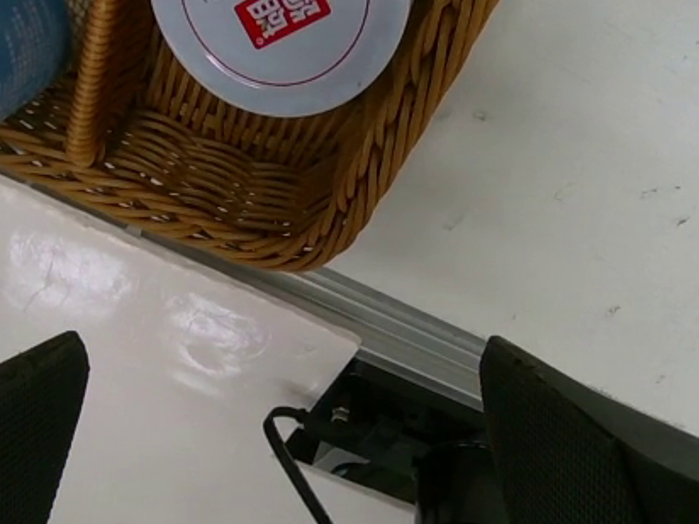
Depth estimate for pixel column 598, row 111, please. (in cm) 26.5
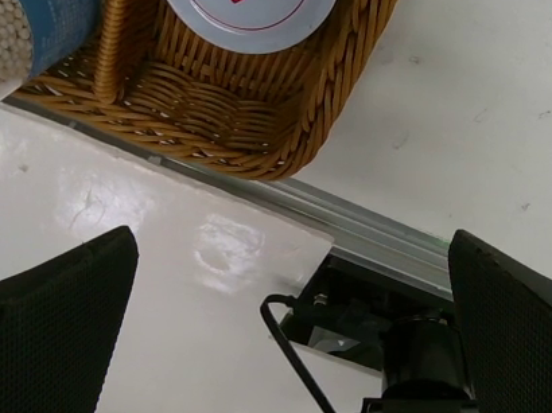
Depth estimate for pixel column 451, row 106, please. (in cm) 28.8
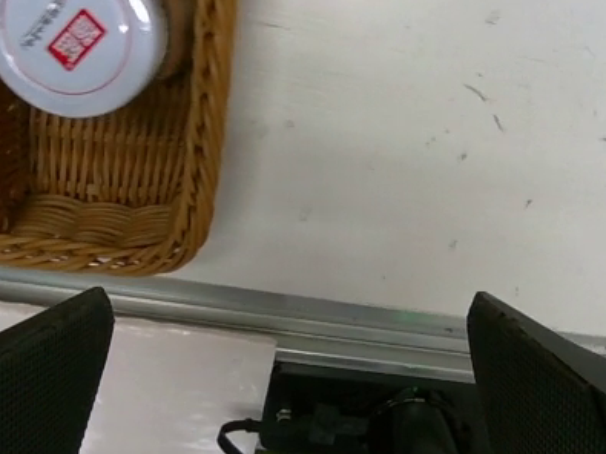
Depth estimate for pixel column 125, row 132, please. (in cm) 32.0
